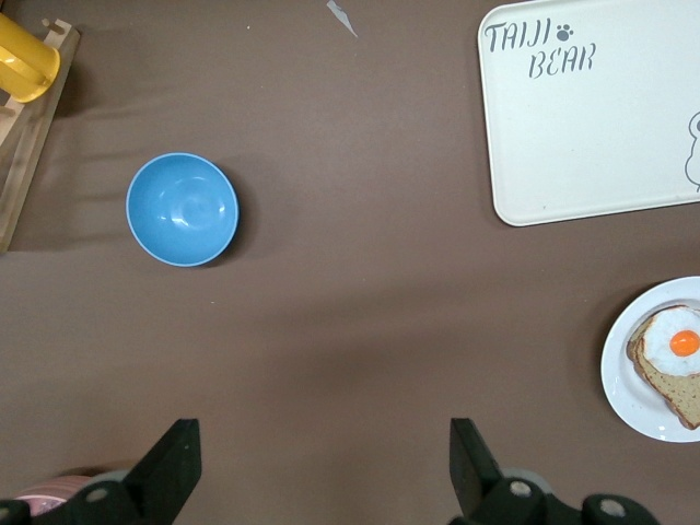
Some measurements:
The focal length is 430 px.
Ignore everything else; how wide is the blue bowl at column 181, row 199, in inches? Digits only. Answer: 5.5
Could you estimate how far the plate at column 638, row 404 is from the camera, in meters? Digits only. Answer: 0.555
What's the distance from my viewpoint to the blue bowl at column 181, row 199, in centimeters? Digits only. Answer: 54.8
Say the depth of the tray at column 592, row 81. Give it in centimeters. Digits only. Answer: 51.7
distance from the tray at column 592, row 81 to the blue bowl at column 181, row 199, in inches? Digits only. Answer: 21.2
